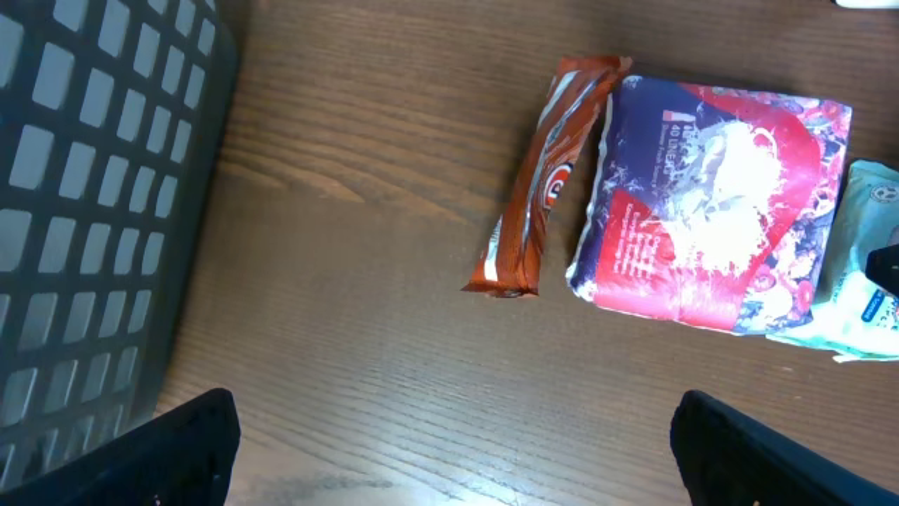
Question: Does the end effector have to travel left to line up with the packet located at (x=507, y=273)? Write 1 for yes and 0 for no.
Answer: 0

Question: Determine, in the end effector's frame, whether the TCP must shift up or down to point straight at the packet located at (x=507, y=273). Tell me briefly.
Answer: The gripper should go down.

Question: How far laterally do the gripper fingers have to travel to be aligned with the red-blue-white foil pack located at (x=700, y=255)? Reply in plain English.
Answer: 13 centimeters right to line up with the red-blue-white foil pack.

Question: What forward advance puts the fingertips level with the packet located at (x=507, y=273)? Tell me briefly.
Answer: Around 16 centimeters to go.

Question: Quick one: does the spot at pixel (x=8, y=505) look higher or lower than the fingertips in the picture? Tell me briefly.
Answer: The spot at pixel (x=8, y=505) is lower in the picture.

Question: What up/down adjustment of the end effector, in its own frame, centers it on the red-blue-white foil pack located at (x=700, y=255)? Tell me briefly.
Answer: Move the gripper 3 centimeters down.

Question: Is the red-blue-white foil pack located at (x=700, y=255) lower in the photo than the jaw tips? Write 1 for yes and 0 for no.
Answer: 0.

